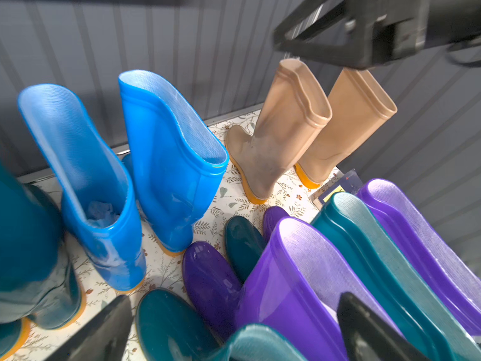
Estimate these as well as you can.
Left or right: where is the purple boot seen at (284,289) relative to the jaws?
right
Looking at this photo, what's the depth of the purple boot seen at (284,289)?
approx. 174 mm
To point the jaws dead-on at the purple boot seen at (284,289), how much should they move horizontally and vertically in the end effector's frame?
right 42 mm, down 64 mm
